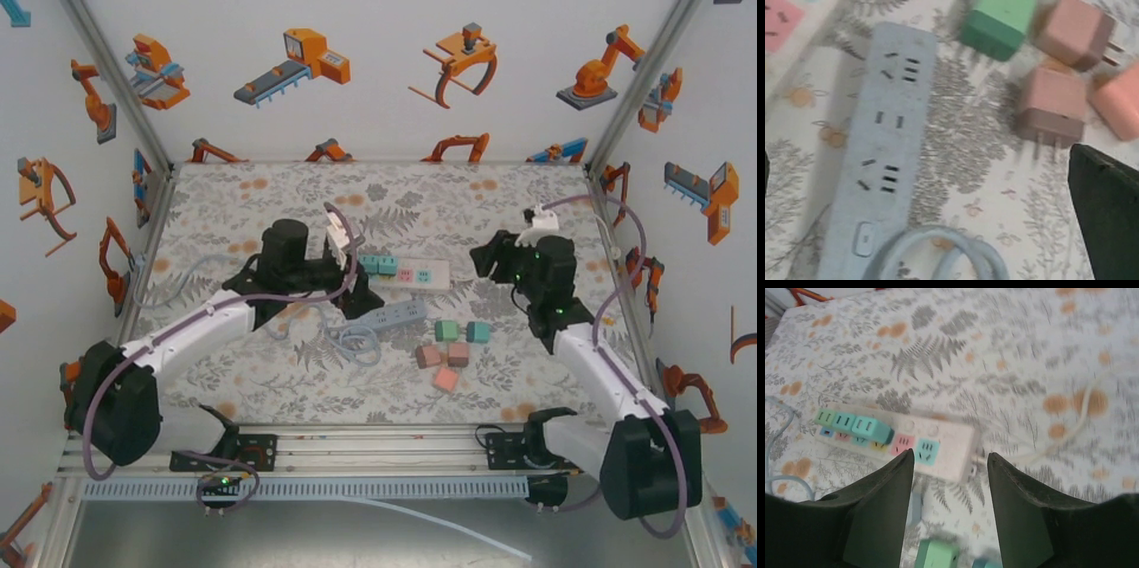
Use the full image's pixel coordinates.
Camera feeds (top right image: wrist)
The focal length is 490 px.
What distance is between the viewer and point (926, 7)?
350mm

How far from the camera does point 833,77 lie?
0.320 metres

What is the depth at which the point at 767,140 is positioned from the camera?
11.81 inches

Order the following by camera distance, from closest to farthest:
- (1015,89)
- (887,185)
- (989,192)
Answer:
(887,185), (989,192), (1015,89)

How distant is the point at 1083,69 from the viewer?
364 mm

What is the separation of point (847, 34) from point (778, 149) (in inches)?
3.62

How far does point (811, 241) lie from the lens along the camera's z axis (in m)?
0.295

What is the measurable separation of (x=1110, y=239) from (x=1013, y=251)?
21.1 centimetres

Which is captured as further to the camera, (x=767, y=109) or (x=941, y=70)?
(x=941, y=70)

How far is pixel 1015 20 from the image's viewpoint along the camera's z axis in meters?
0.335

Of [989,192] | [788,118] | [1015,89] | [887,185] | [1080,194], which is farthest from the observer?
[1015,89]

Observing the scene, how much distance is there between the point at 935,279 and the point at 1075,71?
18.9 cm

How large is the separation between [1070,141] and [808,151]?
0.173 metres

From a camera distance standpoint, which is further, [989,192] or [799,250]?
[989,192]

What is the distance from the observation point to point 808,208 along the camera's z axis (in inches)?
11.76

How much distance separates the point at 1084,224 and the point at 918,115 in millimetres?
175

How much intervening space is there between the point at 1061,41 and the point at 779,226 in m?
0.223

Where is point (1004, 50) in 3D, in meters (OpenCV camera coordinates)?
(0.036, -0.063, 0.342)

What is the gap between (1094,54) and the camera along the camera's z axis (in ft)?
1.139

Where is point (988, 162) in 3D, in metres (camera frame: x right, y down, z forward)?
(0.024, 0.015, 0.336)

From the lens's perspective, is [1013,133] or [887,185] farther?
[1013,133]

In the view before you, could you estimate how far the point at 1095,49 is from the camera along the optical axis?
34.8 cm

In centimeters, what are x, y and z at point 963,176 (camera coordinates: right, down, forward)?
(0.7, 2.4, 32.9)
